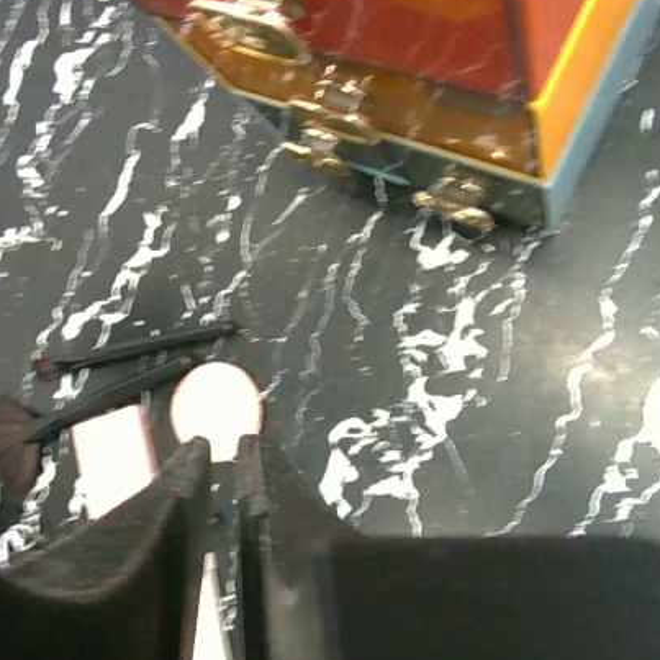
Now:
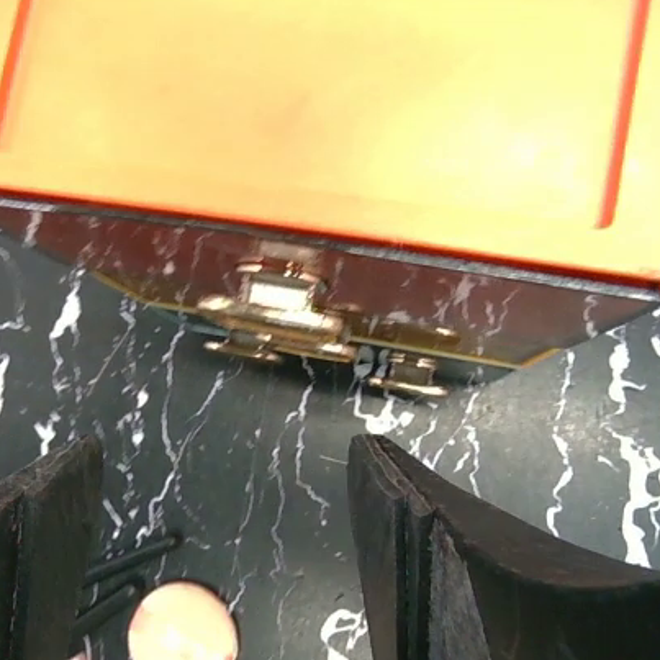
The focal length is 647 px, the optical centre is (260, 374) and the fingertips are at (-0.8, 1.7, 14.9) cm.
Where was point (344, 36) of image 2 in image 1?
out of view
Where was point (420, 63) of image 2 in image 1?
out of view
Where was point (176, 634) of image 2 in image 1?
[210, 403]
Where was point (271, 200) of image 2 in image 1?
out of view
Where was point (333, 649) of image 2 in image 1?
[338, 450]
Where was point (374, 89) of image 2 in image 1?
out of view
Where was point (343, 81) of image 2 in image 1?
out of view
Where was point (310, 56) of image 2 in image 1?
out of view
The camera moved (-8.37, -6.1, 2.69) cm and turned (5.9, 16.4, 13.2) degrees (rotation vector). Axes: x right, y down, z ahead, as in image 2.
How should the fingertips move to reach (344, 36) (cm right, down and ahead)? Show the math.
Same point in image 1: out of view, so can't triangulate
Estimated depth ≈ 13.6 cm
Right of the camera = (x - centre x) × depth / focal length = (344 - 260) × 13.6 / 647 = 1.8 cm
Down from the camera = (y - centre y) × depth / focal length = (36 - 374) × 13.6 / 647 = -7.1 cm
From the fingertips = (right, down, depth) - fingertips = (1.8, -7.1, 13.6) - (-0.8, 1.7, 14.9) = (2.6, -8.8, -1.3) cm
Between the fingers? no
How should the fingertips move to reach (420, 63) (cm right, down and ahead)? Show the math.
Same point in image 1: out of view, so can't triangulate
Estimated depth ≈ 13.2 cm
Right of the camera = (x - centre x) × depth / focal length = (420 - 260) × 13.2 / 647 = 3.3 cm
Down from the camera = (y - centre y) × depth / focal length = (63 - 374) × 13.2 / 647 = -6.3 cm
From the fingertips = (right, down, depth) - fingertips = (3.3, -6.3, 13.2) - (-0.8, 1.7, 14.9) = (4.1, -8.0, -1.7) cm
Between the fingers? no
